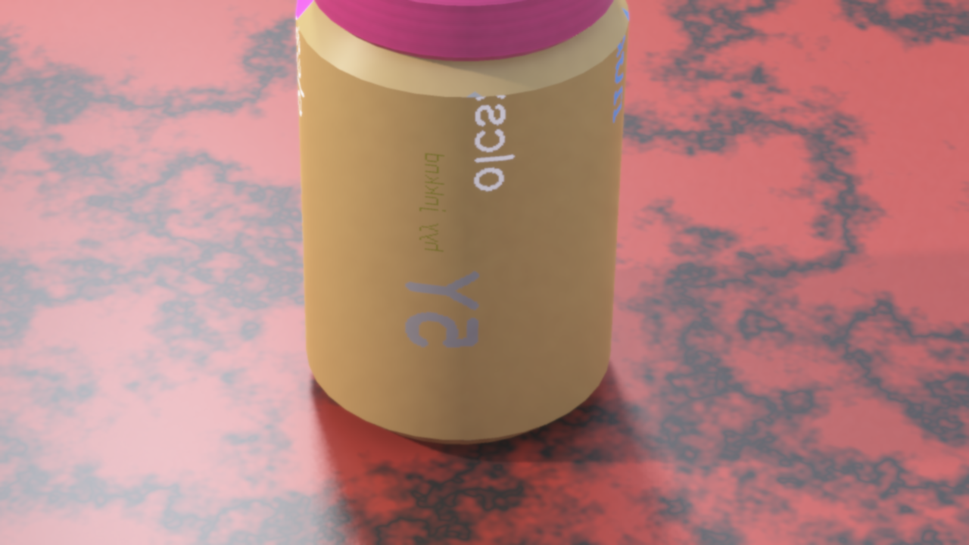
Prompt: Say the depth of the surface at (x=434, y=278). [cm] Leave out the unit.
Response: 50.4

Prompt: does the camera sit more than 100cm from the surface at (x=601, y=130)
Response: no

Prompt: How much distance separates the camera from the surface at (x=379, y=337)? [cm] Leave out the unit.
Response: 51.7

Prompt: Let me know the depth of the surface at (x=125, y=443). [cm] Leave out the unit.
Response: 53.4

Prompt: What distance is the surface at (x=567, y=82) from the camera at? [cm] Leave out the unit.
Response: 48.5

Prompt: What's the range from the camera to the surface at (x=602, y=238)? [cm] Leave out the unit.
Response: 51.9

